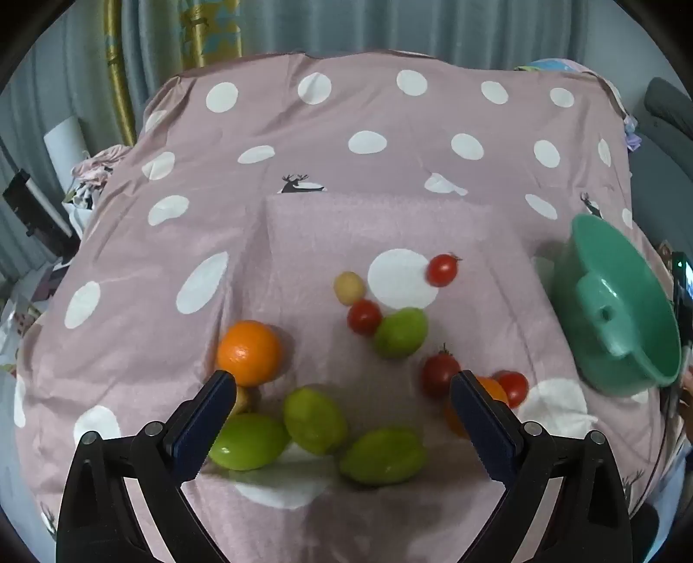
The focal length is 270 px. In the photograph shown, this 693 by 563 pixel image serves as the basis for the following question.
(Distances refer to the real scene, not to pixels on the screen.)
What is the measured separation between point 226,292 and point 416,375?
0.526ft

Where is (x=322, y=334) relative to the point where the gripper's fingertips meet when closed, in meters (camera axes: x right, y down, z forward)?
(-0.018, -0.004, 0.081)

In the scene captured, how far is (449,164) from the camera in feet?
1.317

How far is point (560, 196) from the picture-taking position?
1.233 ft

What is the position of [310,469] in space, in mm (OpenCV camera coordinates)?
(-21, 107, 138)

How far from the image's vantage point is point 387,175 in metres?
0.367

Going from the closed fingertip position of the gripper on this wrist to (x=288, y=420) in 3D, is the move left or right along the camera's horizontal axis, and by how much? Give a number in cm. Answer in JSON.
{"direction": "left", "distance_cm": 3.3}

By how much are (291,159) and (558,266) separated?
0.418 metres

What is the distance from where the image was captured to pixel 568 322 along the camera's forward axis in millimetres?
165

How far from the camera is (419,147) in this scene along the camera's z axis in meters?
0.418

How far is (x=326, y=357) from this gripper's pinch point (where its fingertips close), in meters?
0.071

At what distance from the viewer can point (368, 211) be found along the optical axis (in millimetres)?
279

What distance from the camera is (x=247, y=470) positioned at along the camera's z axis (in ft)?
0.417

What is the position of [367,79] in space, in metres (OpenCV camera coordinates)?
(0.046, -0.434, 0.407)

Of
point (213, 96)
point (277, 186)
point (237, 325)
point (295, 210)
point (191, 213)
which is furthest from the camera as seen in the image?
point (213, 96)

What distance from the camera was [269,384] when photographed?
0.602 ft

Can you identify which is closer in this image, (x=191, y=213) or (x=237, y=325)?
(x=237, y=325)

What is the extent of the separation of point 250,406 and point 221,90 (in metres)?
0.570

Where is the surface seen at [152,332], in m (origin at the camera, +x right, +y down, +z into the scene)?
(-0.178, 0.034, 0.199)

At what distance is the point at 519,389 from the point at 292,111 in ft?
1.821

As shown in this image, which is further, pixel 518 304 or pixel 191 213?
pixel 191 213

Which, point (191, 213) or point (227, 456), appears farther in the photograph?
point (191, 213)

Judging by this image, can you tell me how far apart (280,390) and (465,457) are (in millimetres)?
140

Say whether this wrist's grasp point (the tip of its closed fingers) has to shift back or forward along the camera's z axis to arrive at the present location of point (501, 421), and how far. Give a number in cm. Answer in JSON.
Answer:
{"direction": "back", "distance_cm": 6.1}

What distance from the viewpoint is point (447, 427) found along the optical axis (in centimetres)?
16.2

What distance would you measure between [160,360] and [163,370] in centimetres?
1.6

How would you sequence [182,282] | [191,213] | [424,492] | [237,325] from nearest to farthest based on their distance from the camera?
[424,492] → [237,325] → [182,282] → [191,213]
